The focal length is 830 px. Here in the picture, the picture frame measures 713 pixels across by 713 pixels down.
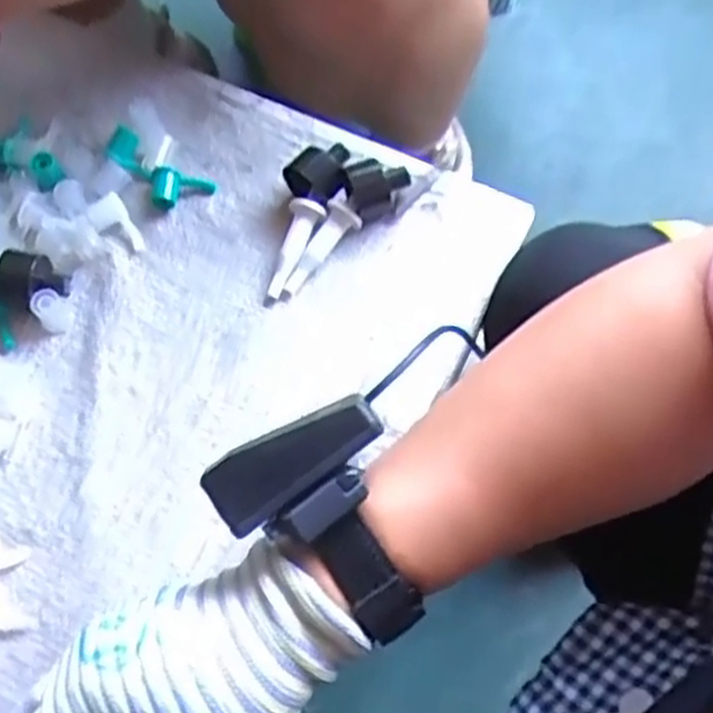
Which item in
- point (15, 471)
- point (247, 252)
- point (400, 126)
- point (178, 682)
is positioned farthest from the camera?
point (400, 126)

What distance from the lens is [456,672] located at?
0.73 meters

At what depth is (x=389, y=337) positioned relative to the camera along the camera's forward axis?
1.440 feet

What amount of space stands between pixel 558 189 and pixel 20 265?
772mm

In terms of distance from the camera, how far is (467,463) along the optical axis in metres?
0.32

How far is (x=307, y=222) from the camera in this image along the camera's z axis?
45.4 cm

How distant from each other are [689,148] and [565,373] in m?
0.74

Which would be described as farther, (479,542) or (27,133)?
(27,133)

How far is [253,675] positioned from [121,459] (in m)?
0.15

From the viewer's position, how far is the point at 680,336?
0.31m

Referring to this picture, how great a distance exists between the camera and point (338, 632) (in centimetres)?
31.0

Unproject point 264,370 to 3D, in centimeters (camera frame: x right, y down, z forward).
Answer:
(-4.8, 0.8, 43.1)

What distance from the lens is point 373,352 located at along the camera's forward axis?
0.44 metres

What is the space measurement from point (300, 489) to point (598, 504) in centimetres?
11.8

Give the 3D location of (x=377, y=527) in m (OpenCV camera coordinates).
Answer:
(0.008, 0.066, 0.319)

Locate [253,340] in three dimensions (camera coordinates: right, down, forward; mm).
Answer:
(-55, -8, 438)

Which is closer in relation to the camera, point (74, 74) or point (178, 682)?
point (178, 682)

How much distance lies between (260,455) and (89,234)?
0.21 meters

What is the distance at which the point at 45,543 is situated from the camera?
0.40 metres

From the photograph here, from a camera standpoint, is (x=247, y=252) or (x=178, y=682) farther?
(x=247, y=252)

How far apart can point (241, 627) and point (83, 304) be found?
217 millimetres

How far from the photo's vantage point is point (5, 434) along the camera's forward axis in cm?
41.7

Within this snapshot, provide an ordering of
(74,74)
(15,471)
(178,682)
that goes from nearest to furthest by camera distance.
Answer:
1. (178,682)
2. (15,471)
3. (74,74)
